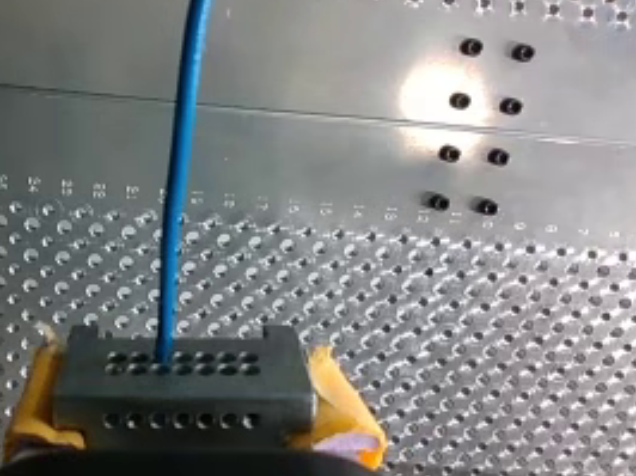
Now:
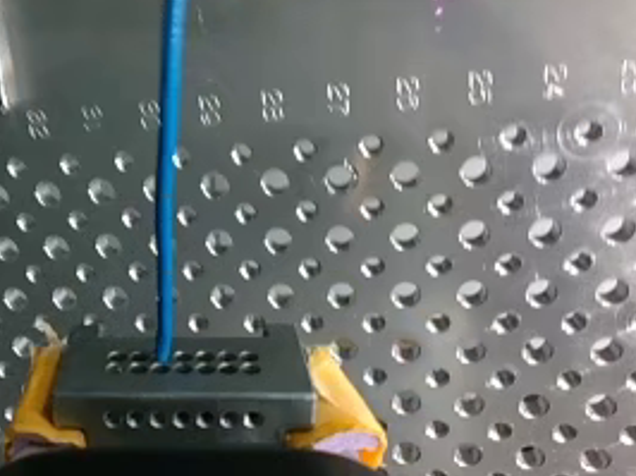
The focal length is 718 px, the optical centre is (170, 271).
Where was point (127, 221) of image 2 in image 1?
out of view
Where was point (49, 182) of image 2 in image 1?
out of view
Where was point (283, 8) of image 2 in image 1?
out of view
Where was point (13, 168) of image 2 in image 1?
out of view
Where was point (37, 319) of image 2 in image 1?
out of view
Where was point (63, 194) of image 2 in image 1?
out of view
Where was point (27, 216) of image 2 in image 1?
out of view
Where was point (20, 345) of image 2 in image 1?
out of view
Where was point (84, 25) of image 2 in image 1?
out of view
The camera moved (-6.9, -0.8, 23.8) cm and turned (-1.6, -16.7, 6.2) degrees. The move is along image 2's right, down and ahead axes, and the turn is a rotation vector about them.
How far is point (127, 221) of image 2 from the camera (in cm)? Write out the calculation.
Match in image 1: out of view, so can't triangulate
Depth ≈ 25.1 cm
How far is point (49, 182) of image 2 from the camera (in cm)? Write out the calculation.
Match in image 1: out of view, so can't triangulate
Depth ≈ 25.2 cm
